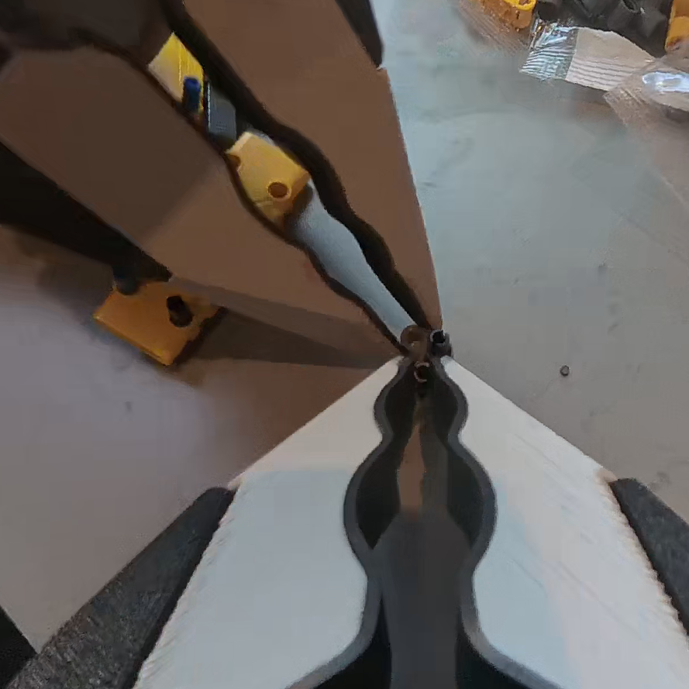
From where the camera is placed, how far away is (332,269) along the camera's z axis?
190mm

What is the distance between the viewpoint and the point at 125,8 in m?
0.136

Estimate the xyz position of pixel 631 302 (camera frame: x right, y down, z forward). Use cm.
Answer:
(8.1, -1.1, 16.9)

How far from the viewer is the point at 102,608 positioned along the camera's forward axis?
3.01 inches

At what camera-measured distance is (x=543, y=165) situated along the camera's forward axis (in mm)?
194

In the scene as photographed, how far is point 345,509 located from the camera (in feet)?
0.292

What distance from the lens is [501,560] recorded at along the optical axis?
78mm

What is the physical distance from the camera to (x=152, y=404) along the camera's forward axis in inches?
7.11

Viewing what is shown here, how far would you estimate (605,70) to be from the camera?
0.651 feet

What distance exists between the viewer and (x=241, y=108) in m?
0.137
